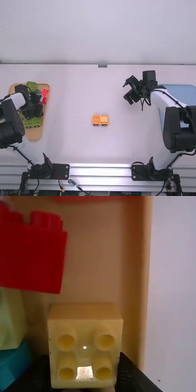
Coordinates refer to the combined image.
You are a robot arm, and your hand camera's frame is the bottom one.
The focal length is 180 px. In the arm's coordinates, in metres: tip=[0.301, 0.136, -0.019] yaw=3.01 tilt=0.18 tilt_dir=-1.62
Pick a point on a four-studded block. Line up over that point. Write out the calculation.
Four-studded block: pixel (85, 353)
Where the gripper would land: (82, 363)
Offset right in the image ≈ 0.001 m
Offset up in the image ≈ 0.014 m
Image right, in the arm's axes = (cos(yaw), sin(yaw)) = (cos(3.01), sin(3.01)) = (-0.991, 0.131)
Image up, in the arm's axes = (-sin(yaw), cos(yaw)) = (-0.131, -0.991)
Move = offset right × image right + offset up × image up = 0.001 × (-0.991, 0.131) + 0.014 × (-0.131, -0.991) = (-0.003, -0.014) m
Target = tip + move = (0.301, 0.136) + (-0.003, -0.014) = (0.298, 0.122) m
Distance to move = √((-0.003)² + (-0.014)²) = 0.014 m
Already lined up (within 0.02 m)? 0.014 < 0.02, so yes
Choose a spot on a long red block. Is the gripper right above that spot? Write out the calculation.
Long red block: pixel (0, 254)
Where the gripper would land: (82, 363)
Offset right in the image ≈ -0.025 m
Offset up in the image ≈ 0.058 m
Image right, in the arm's axes = (cos(yaw), sin(yaw)) = (cos(3.01), sin(3.01)) = (-0.991, 0.131)
Image up, in the arm's axes = (-sin(yaw), cos(yaw)) = (-0.131, -0.991)
Move = offset right × image right + offset up × image up = -0.025 × (-0.991, 0.131) + 0.058 × (-0.131, -0.991) = (0.017, -0.061) m
Target = tip + move = (0.301, 0.136) + (0.017, -0.061) = (0.318, 0.075) m
Distance to move = √(0.017² + (-0.061)²) = 0.063 m
Lined up (within 0.02 m)? 0.063 ≥ 0.02, so no
